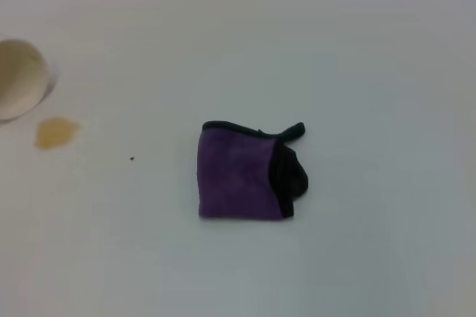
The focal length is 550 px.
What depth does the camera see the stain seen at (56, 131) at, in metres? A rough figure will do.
0.61 metres
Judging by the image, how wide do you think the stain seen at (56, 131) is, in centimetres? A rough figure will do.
4 centimetres
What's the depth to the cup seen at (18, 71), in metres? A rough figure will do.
0.62 metres
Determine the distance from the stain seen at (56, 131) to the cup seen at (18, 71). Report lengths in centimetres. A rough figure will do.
8 centimetres
